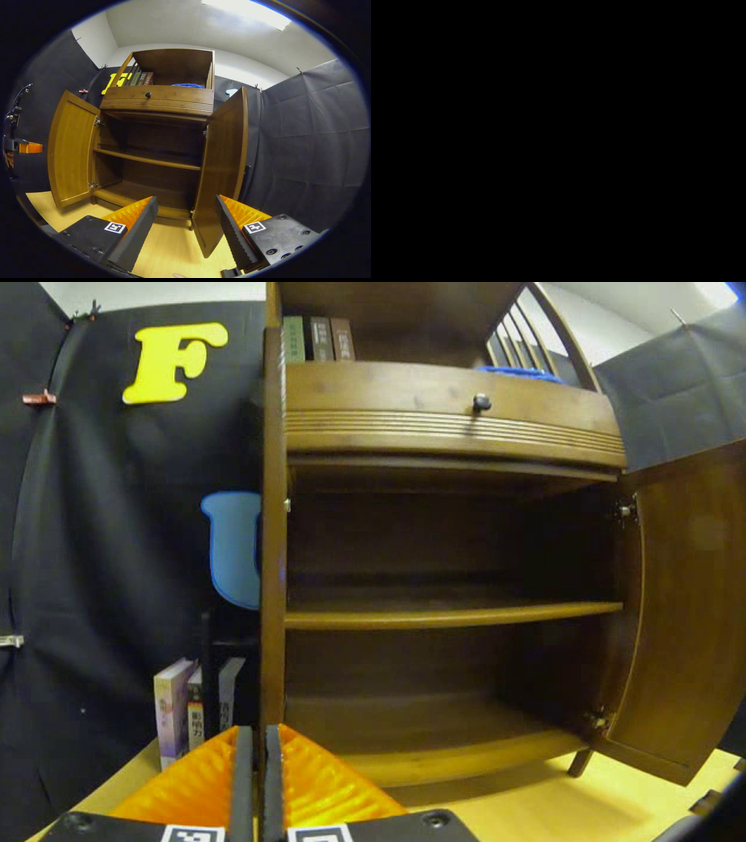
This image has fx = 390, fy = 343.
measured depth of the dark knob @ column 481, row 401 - 49.4 cm
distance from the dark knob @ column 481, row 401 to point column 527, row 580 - 57.0 cm
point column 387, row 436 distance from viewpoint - 48.7 cm
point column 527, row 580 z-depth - 91.8 cm
